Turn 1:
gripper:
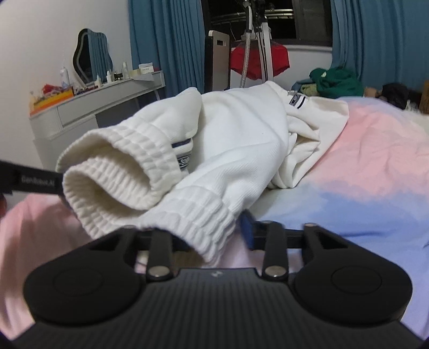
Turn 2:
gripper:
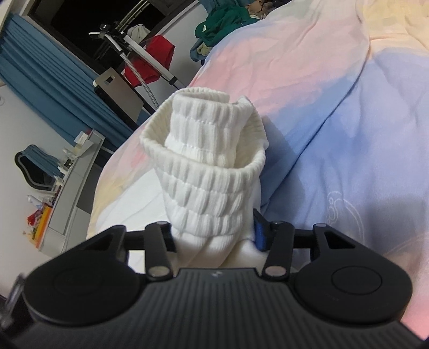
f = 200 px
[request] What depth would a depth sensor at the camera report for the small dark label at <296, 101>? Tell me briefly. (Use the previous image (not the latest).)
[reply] Depth: 1.3 feet.
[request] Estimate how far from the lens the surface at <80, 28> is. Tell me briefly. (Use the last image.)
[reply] Its depth is about 4.3 feet.
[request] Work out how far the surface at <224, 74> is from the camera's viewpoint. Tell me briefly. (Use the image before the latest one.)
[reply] 3.9 feet.
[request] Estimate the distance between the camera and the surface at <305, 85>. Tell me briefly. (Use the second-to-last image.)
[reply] 4.1 feet from the camera.
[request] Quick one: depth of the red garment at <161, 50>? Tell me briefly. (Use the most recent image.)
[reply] The red garment at <161, 50> sits about 3.8 feet away.
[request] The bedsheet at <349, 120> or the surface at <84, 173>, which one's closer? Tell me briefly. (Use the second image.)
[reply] Going with the bedsheet at <349, 120>.
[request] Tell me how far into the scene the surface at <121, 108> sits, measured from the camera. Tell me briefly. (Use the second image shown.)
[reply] It's about 3.3 feet away.
